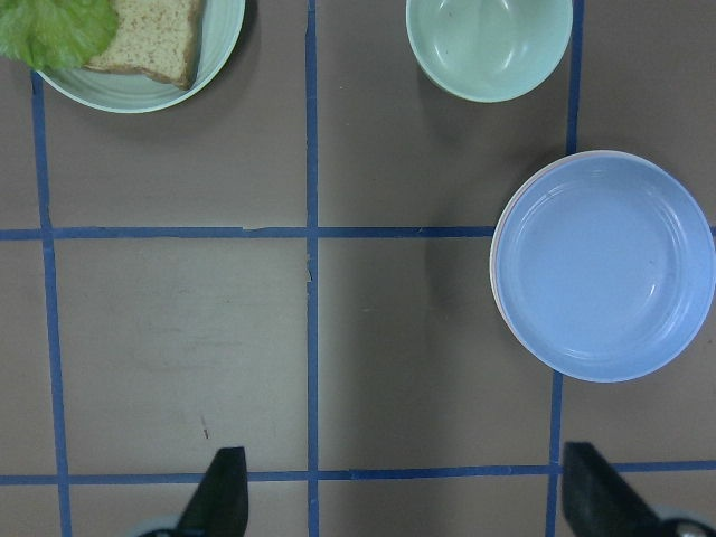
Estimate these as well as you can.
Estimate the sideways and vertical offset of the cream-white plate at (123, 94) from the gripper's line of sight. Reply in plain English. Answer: To center the cream-white plate on the tool axis, the gripper moves 22.0 cm left and 17.9 cm up.
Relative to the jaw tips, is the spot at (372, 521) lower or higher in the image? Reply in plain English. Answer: The spot at (372, 521) is lower in the image.
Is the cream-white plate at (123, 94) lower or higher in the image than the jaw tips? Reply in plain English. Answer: The cream-white plate at (123, 94) is higher in the image.
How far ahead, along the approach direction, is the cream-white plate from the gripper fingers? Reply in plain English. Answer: In the gripper's forward direction, the gap from the tips to the cream-white plate measures 31.1 cm.
